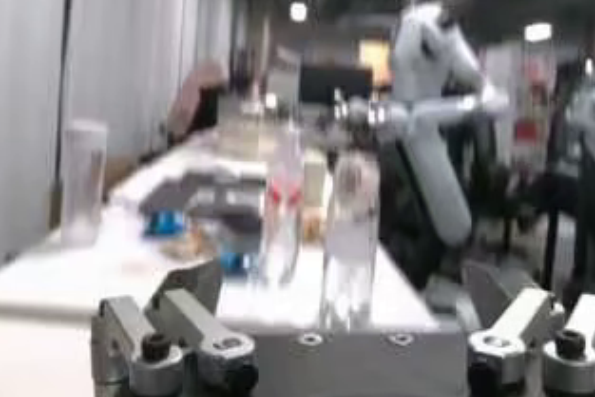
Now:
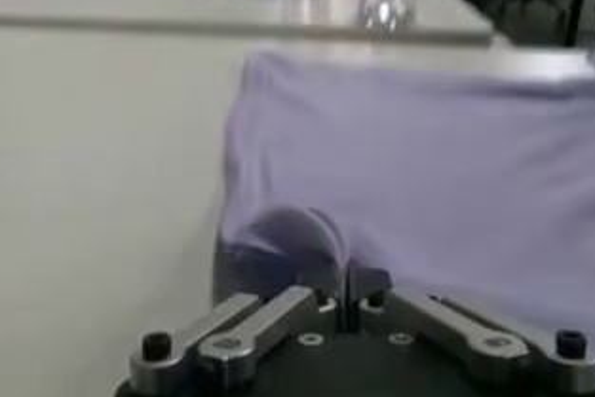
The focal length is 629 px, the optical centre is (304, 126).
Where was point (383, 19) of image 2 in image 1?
[340, 318]
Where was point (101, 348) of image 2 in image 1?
out of view
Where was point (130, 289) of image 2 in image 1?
out of view
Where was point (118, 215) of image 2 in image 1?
out of view
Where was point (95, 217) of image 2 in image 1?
out of view
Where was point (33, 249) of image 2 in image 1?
out of view
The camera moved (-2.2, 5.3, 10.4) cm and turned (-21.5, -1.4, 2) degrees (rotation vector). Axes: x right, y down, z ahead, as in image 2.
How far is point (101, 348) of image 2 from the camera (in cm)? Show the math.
Match in image 1: out of view, so can't triangulate
Estimated depth ≈ 26.0 cm
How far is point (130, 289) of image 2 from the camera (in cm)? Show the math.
Match in image 1: out of view, so can't triangulate
Estimated depth ≈ 29.5 cm
